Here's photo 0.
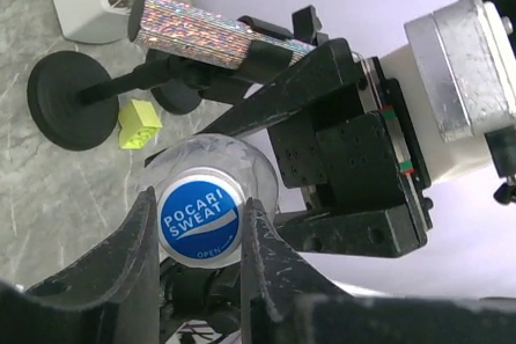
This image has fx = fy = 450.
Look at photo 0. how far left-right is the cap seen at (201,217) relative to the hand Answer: Left 0.1 centimeters
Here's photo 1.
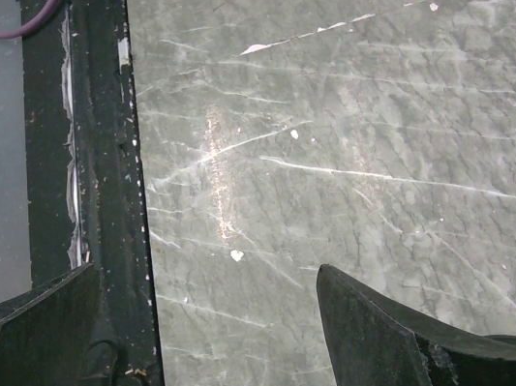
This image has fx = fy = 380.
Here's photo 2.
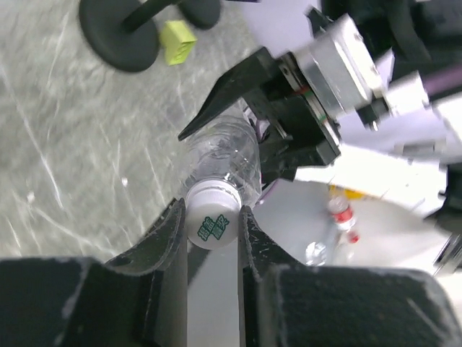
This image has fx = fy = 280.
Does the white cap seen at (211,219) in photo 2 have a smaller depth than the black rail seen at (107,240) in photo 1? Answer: Yes
